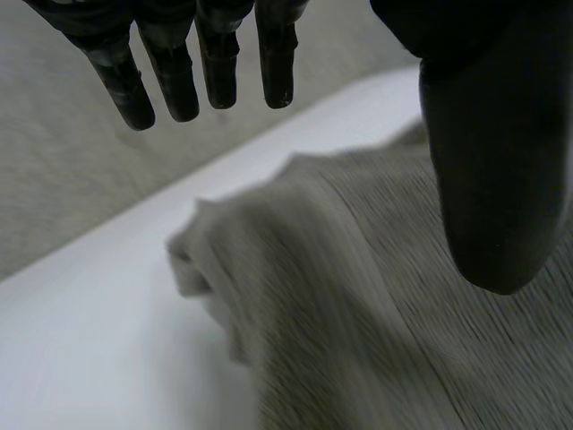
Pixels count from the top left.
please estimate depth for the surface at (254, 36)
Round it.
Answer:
74 cm.
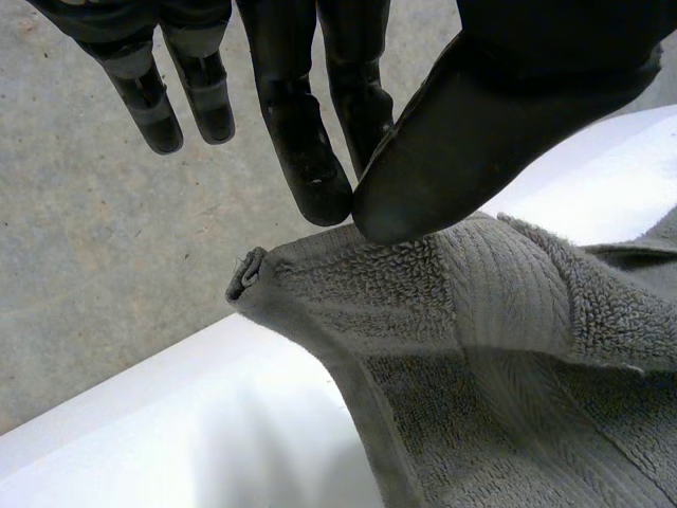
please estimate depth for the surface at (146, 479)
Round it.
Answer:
28 cm.
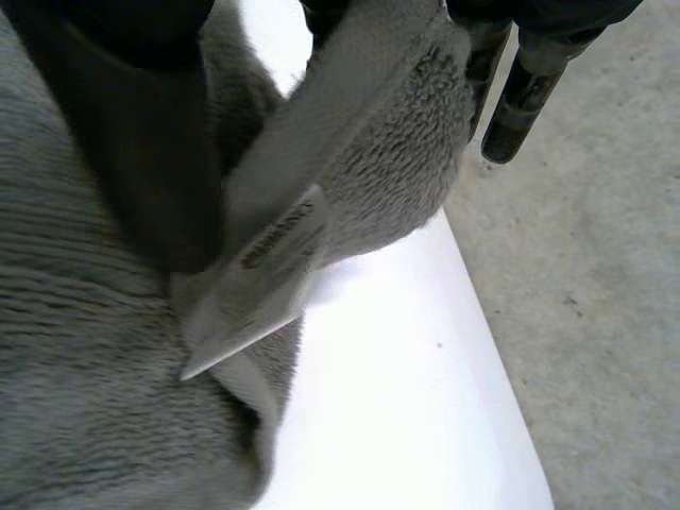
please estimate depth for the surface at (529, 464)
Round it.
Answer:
49 cm.
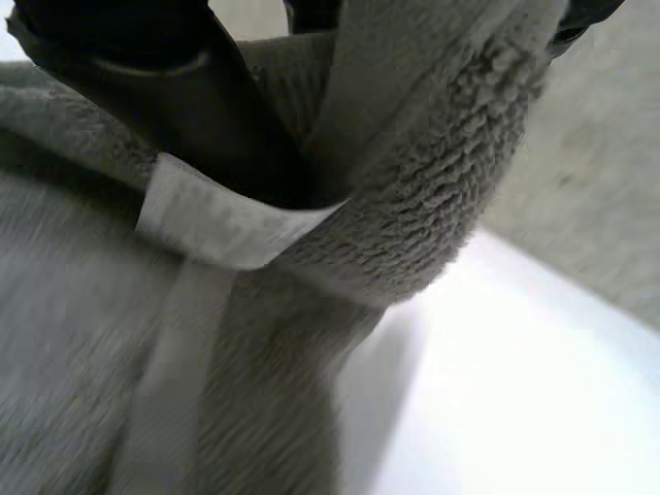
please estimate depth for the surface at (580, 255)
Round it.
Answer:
52 cm.
